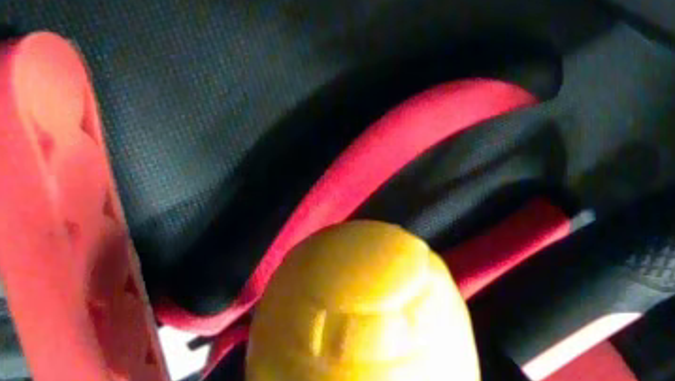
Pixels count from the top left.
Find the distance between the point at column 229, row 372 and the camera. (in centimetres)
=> Looks like 8cm.
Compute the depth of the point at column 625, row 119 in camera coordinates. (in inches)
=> Estimated at 5in.
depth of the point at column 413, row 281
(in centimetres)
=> 7cm from the camera.
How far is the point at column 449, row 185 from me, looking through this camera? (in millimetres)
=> I'd say 123mm.
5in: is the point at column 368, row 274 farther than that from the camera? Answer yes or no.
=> No
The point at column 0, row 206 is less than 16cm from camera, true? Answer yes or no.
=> Yes
